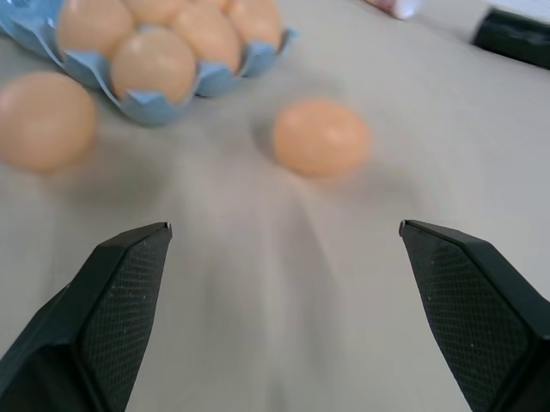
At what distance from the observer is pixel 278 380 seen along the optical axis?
11.9 centimetres

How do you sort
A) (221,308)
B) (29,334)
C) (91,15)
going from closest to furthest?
(29,334) < (221,308) < (91,15)

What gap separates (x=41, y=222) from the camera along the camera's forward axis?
152mm

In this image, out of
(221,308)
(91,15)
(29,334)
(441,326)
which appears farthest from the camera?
(91,15)

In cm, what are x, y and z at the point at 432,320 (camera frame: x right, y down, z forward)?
(4.1, 2.9, 8.5)

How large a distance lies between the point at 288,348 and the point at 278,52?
0.653 feet

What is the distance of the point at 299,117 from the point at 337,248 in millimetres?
70

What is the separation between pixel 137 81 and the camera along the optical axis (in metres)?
0.170

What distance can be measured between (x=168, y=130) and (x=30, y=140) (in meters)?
0.075

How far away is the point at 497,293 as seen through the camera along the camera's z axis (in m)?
0.062

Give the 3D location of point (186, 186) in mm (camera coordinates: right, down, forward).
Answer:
(-43, -10, 176)

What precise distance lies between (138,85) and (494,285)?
0.171m

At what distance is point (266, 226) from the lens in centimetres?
16.6

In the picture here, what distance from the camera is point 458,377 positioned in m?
0.073

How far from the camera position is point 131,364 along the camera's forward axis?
0.236 ft

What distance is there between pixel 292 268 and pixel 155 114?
0.108m

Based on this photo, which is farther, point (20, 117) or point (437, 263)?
point (20, 117)

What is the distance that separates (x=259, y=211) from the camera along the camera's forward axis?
17.2 centimetres

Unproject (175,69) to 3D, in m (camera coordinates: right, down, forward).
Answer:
(-0.048, -0.070, 0.174)

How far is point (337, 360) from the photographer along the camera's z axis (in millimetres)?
125

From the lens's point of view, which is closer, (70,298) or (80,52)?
(70,298)

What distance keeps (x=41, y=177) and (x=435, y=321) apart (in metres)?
0.183
